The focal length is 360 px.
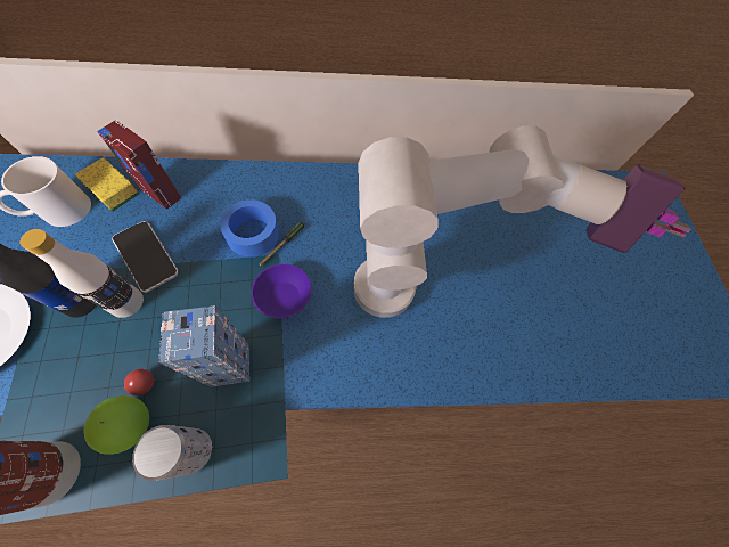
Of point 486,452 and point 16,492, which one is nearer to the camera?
point 16,492

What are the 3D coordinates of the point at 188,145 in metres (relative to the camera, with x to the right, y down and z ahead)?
(-0.473, -0.344, 0.961)

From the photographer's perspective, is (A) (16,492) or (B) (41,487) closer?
(A) (16,492)

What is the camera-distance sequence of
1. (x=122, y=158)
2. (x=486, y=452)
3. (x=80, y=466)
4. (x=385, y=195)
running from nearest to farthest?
(x=385, y=195) < (x=80, y=466) < (x=122, y=158) < (x=486, y=452)

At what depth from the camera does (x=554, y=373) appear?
675 millimetres

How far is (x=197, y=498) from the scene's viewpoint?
1.269 meters

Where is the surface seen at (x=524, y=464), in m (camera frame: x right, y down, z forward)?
(0.623, 0.743, 1.393)

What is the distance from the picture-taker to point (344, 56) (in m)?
2.388

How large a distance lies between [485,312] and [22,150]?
4.125 ft

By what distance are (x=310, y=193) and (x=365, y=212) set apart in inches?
17.26

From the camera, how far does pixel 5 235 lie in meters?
0.717

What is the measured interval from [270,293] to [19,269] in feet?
1.204

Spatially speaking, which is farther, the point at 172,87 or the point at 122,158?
the point at 172,87

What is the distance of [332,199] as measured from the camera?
812 mm

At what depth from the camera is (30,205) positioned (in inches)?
26.37

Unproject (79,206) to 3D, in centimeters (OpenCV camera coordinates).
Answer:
(-58.1, -13.6, 72.8)

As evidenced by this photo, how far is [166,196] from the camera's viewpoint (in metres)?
0.748

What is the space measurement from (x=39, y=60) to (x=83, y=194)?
0.305 m

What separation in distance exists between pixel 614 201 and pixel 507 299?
27.0cm

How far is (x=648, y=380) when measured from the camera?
68.3cm

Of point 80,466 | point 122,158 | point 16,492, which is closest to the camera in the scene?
point 16,492

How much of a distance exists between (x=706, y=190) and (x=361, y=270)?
2490 millimetres

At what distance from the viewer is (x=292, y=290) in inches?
27.76
